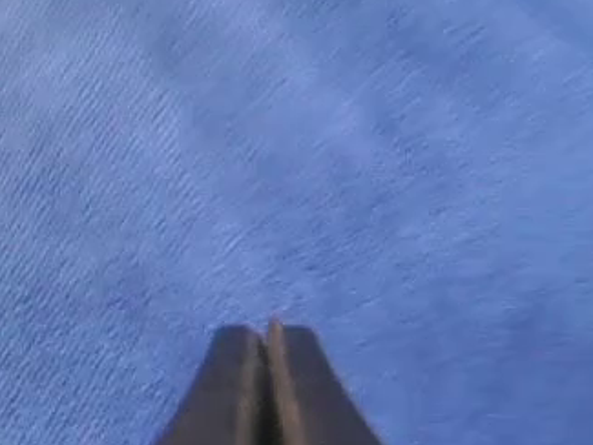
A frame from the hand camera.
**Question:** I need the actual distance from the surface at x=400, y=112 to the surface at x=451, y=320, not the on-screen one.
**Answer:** ~4.3 centimetres.

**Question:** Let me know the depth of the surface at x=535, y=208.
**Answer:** ~18.1 centimetres.

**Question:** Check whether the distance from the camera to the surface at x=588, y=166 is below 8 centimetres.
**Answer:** No.

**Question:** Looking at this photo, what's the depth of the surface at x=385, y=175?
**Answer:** ~18.1 centimetres.

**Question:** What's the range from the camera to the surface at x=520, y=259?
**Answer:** ~17.9 centimetres.

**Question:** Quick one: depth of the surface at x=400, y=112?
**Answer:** ~18.4 centimetres.

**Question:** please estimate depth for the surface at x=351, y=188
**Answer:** ~18.0 centimetres.

